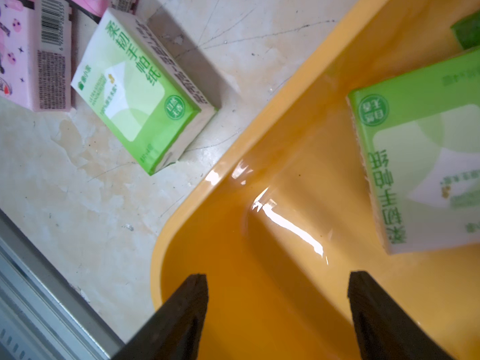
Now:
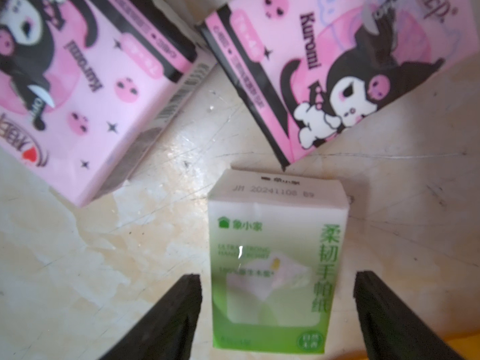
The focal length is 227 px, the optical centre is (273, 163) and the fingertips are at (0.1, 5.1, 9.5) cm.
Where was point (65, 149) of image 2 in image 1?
[13, 76]
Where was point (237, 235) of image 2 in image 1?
[88, 84]
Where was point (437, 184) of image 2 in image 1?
out of view
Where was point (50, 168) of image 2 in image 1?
[14, 92]
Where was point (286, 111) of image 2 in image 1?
out of view
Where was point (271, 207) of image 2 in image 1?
[88, 46]
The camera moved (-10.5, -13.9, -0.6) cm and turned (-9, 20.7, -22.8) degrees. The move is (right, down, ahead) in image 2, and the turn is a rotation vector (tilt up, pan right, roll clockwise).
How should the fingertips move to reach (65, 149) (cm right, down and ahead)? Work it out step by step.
In image 1: (13, 76)
Lens distortion: small
Corrected for the turn = (13, 76) rotated by (9, -20.7, 22.8) degrees = (-282, -308)
Disparity in y = -308 - 149 = -457 px
Pixels from centre = -308 - 163 = -471 px
Depth = (focal length * move down - pixels from centre * move ahead) / disparity = (227 * (-13.9) - (-471) * (-0.6)) / (-457) = (-3155.3 - 282.6) / (-457) = -3437.9 / (-457) = 7.5 cm
Right of the camera = (x - centre x) * depth / focal length = (65 - 273) * 7.5 / 227 = -6.9 cm
Down from the camera = (y - centre y) * depth / focal length = (149 - 163) * 7.5 / 227 = -0.5 cm
Offset = (right, down, depth) - fingertips = (-6.9, -0.5, 7.5) - (0.1, 5.1, 9.5) = (-7.0, -5.6, -2.0) cm
Is that point where the fingertips would close? no
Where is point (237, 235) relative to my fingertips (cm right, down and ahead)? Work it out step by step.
In image 1: (88, 84)
Lens distortion: small
Corrected for the turn = (88, 84) rotated by (9, -20.7, 22.8) degrees = (-61, -151)
Disparity in y = -151 - 235 = -386 px
Pixels from centre = -151 - 163 = -314 px
Depth = (focal length * move down - pixels from centre * move ahead) / disparity = (227 * (-13.9) - (-314) * (-0.6)) / (-386) = (-3155.3 - 188.4) / (-386) = -3343.7 / (-386) = 8.7 cm
Right of the camera: about -1.4 cm
Down from the camera: about 2.6 cm
Offset = (right, down, depth) - fingertips = (-1.4, 2.6, 8.7) - (0.1, 5.1, 9.5) = (-1.5, -2.5, -0.8) cm
Is that point where the fingertips would close? no
